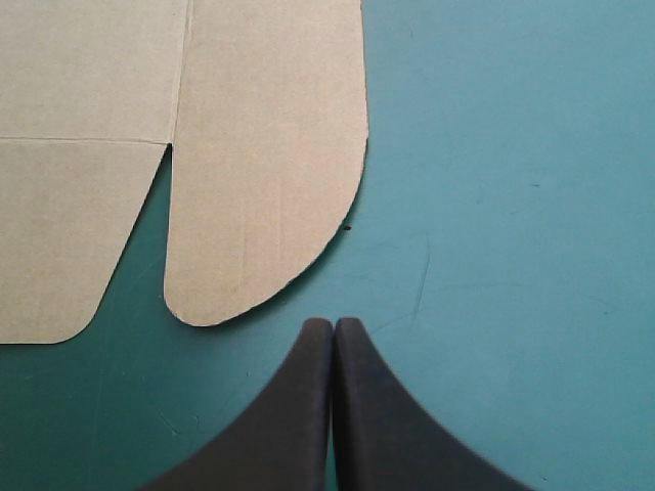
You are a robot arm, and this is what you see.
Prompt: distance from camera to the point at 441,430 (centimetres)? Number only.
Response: 7.5

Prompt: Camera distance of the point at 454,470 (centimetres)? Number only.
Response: 6.4

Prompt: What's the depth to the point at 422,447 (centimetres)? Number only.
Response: 7.0

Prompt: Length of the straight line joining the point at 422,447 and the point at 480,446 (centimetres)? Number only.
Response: 12.8

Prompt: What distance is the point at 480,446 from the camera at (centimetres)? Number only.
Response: 18.0

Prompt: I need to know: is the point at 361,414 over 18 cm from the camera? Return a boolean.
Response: false

